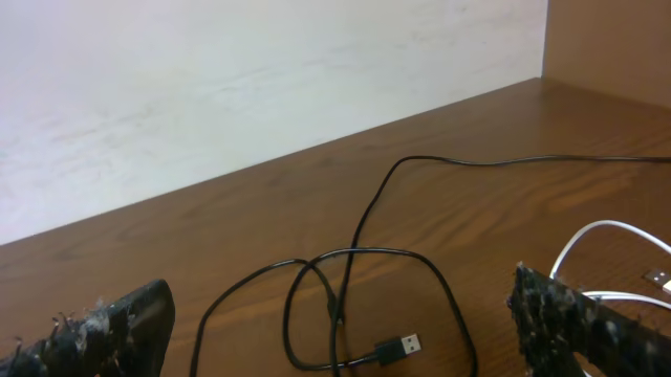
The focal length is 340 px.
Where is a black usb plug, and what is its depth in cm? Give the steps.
Position in the image: (392, 350)
Endpoints: (377, 355), (419, 341)
Size in pixels = √((419 − 377)² + (355 − 341)²) = 44 px
Real size ≈ 3.3 cm
Distance from the camera = focal length × real size ÷ size in pixels = 340 × 3.3 ÷ 44 = 25.5 cm
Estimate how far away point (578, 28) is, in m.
0.56
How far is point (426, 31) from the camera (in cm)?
57.1
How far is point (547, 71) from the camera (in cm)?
64.9
